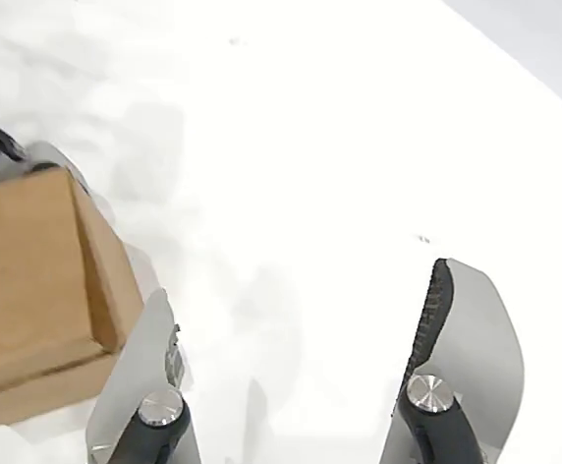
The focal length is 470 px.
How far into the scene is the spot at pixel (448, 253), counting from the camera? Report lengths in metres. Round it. ~0.27 metres
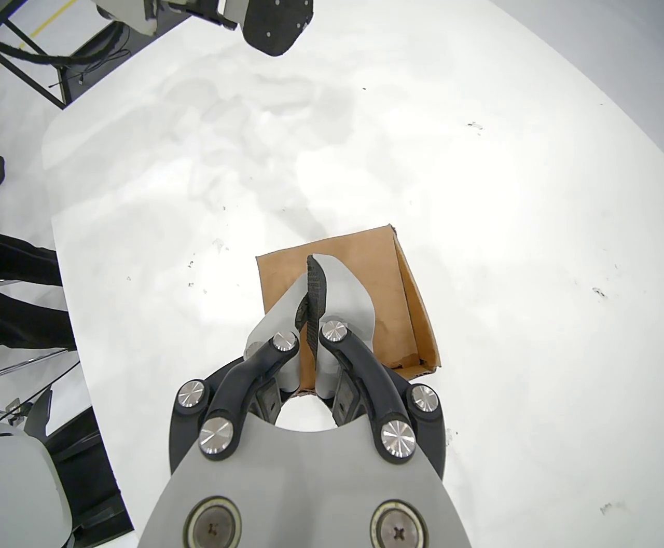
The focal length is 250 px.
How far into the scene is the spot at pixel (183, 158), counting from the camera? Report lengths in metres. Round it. ~0.28 metres
